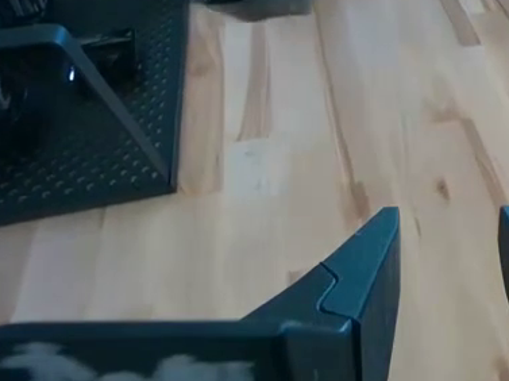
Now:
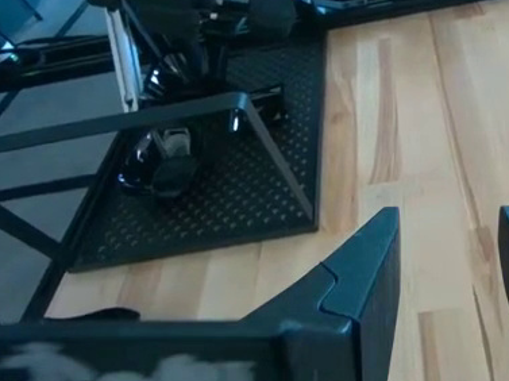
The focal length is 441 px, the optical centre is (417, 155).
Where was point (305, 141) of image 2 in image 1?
[162, 94]
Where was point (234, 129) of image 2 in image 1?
[69, 78]
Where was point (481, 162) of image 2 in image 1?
[358, 118]
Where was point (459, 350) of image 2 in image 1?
hidden
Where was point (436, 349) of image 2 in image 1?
hidden
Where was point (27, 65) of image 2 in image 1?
out of view
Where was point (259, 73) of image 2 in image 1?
[104, 16]
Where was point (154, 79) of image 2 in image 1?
out of view
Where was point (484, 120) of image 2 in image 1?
[362, 76]
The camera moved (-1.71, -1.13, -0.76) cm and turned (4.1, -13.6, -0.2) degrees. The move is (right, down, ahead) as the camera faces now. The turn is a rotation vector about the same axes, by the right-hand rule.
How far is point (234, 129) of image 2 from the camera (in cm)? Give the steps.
Same point in image 1: (69, 78)
Lens distortion: too large to triangulate
Depth by eye ≈ 47.3 cm
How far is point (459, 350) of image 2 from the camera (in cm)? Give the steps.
Same point in image 1: hidden, so can't triangulate
Depth by eye ≈ 30.2 cm
